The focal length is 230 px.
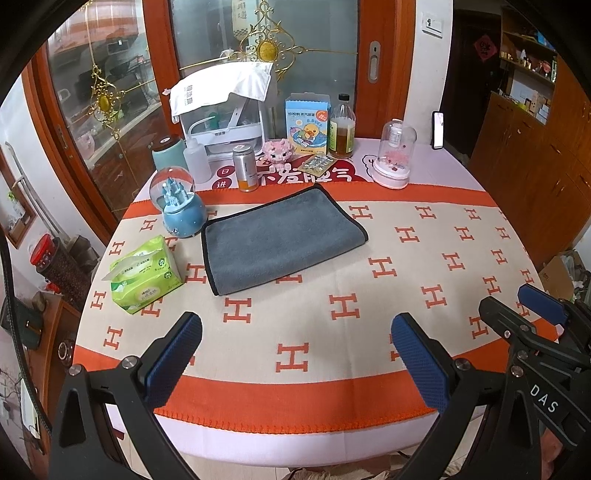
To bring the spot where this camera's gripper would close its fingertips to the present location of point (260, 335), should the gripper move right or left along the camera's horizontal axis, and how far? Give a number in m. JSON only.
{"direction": "left", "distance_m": 0.052}

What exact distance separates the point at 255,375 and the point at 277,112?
79.4 centimetres

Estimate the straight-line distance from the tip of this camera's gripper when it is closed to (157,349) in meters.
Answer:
0.08

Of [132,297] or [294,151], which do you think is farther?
[294,151]

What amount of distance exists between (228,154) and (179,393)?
0.67 m

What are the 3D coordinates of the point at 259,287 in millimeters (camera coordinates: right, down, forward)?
(-59, 64, 385)

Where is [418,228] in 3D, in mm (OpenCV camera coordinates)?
(281, -48, 459)

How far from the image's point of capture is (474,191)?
555mm

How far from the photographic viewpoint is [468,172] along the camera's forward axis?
0.63 m

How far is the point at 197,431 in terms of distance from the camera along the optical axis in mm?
231

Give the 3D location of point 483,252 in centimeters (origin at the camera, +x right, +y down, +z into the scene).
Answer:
(45.7, 0.6, 40.8)

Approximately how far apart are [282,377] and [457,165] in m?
0.89

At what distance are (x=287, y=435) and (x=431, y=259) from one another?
41.0cm

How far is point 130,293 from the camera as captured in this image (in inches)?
12.44

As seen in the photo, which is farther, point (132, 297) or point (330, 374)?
point (132, 297)

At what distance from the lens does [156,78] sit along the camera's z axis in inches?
20.27

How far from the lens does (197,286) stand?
0.39 m

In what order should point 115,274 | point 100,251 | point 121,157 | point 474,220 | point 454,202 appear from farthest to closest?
point 100,251
point 121,157
point 454,202
point 474,220
point 115,274

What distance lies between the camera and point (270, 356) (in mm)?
312

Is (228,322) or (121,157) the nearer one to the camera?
(228,322)

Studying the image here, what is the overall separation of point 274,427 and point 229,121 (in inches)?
28.36

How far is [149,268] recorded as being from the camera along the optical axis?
13.48 inches

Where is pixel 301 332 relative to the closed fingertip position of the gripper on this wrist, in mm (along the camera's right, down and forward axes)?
(12, 92, 204)

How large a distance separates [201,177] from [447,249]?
659 mm

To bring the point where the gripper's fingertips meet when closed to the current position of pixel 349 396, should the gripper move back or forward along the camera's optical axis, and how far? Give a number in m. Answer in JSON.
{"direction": "forward", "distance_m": 0.137}

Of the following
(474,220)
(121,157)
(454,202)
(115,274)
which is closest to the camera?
(115,274)

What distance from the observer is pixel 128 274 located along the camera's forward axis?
328 mm
